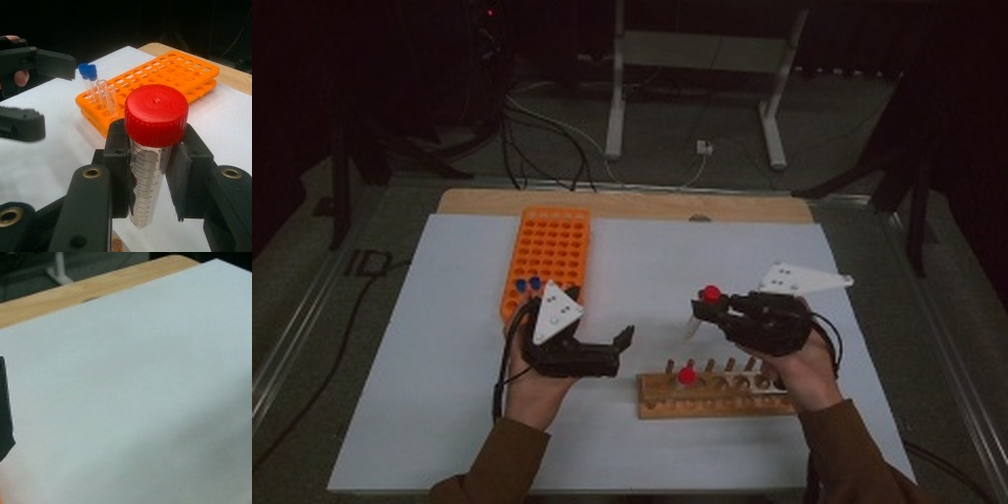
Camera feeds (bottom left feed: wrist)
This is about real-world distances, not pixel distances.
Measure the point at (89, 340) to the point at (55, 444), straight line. Roughly 15 cm
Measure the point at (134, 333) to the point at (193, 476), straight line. Roughly 20 cm
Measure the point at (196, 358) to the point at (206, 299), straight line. Roughly 14 cm
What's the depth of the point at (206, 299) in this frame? Roughly 48 cm
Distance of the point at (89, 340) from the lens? Roughly 39 cm
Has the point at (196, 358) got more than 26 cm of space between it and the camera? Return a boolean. True
